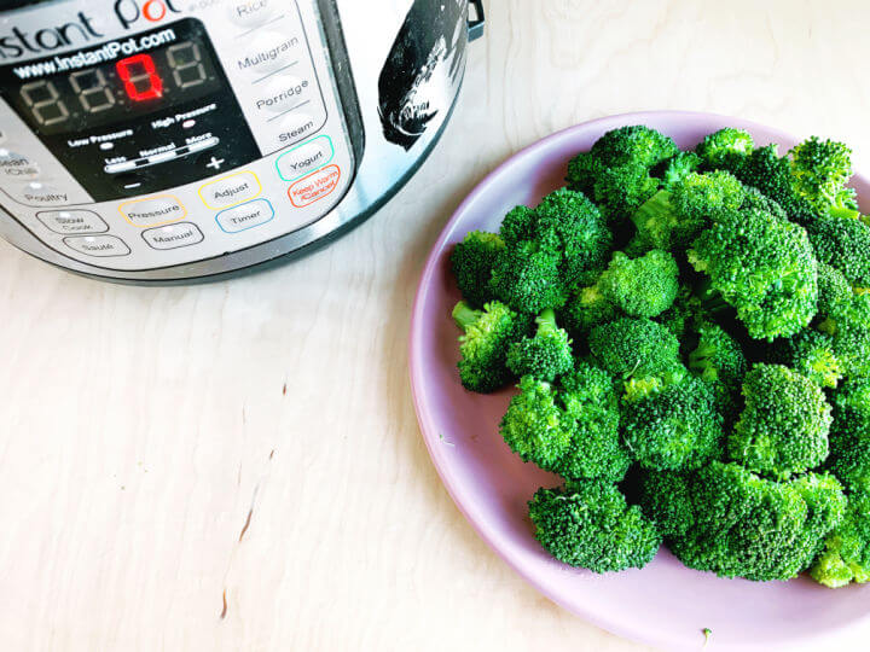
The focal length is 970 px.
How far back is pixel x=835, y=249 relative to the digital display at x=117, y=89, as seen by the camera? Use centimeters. 9.4 cm
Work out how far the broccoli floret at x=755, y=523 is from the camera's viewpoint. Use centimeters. 35.3 cm
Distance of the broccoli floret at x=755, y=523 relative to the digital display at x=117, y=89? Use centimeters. 26.5 cm
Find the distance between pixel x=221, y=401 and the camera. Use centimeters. 42.2 cm
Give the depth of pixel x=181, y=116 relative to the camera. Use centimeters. 31.4 cm
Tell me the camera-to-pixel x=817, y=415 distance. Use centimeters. 35.6 cm
